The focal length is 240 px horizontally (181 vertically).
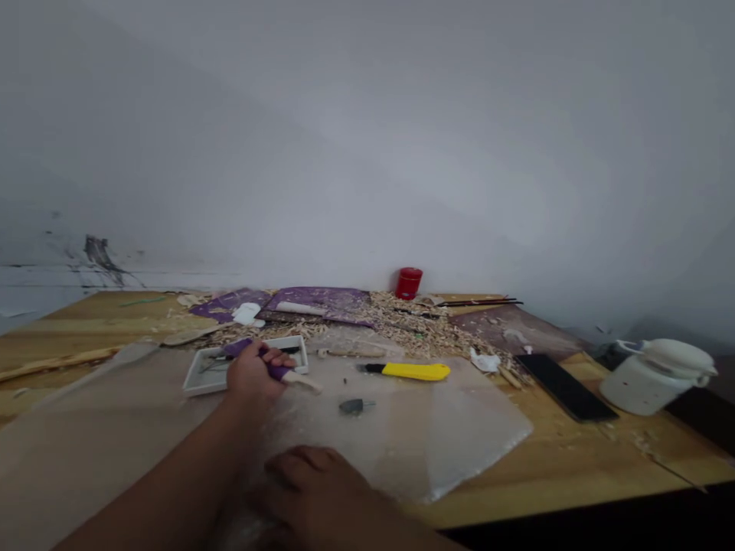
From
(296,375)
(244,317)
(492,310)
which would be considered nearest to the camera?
(296,375)

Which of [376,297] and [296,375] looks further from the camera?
[376,297]

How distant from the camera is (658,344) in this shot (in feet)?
1.171

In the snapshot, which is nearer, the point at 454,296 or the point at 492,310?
the point at 492,310

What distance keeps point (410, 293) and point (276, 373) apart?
48.8 cm

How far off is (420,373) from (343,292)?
381mm

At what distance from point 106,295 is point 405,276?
0.820m

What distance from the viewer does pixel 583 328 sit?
1.088 metres

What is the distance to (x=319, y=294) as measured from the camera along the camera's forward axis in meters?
0.712

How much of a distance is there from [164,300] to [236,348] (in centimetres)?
46.2

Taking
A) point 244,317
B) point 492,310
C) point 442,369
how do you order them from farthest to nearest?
point 492,310 > point 244,317 > point 442,369

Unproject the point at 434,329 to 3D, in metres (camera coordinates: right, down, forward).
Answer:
(0.168, 0.177, 0.588)

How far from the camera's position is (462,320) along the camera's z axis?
2.127 feet

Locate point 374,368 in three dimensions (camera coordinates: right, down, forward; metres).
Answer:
(0.014, 0.234, 0.455)

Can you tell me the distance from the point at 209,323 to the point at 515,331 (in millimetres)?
753

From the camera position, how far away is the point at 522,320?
677 mm

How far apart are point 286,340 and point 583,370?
24.27 inches

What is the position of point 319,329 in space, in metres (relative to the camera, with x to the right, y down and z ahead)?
(-0.105, 0.160, 0.541)

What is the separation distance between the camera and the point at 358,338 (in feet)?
1.762

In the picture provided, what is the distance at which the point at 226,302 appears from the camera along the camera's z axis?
25.11 inches

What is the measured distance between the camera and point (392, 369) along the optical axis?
44.5 centimetres

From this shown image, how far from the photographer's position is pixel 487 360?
1.566 ft

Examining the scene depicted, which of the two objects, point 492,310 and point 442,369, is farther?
point 492,310
